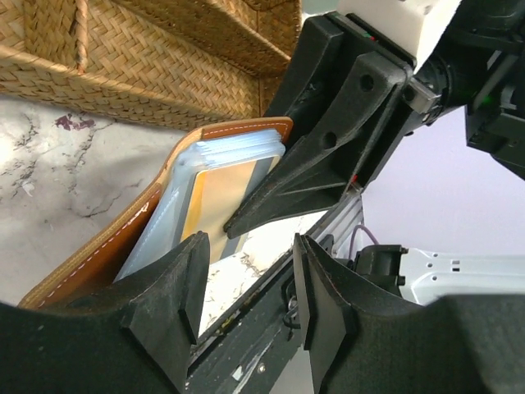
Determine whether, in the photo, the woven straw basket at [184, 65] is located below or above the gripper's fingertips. Above
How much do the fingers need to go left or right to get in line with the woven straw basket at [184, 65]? Left 6.6 centimeters
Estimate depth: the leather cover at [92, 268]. 11.3 centimeters
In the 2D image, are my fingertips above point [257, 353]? Yes
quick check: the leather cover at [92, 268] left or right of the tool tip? Left
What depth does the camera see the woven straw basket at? 28.9 centimeters
